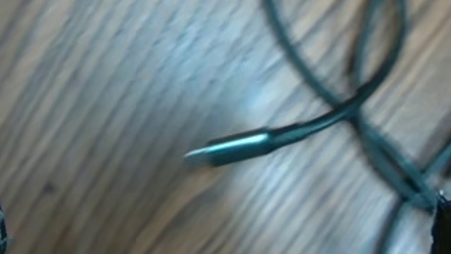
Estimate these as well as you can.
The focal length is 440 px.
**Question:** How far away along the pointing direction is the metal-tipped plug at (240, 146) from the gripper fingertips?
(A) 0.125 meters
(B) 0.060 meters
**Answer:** B

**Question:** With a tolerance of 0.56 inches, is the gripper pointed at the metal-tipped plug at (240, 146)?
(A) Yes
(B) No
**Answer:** B

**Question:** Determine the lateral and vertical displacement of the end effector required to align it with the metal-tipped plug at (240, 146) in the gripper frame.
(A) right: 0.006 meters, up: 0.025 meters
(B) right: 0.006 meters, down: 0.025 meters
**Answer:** B

